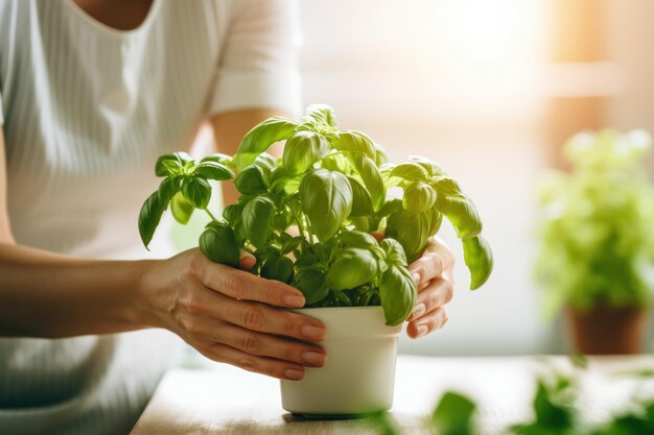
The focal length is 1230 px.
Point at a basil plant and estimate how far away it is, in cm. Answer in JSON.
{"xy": [321, 211], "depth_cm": 92.2}
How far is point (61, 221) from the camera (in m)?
1.34
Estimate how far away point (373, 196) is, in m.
1.00
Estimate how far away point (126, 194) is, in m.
1.37
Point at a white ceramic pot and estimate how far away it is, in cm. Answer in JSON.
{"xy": [348, 365], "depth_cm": 100.1}
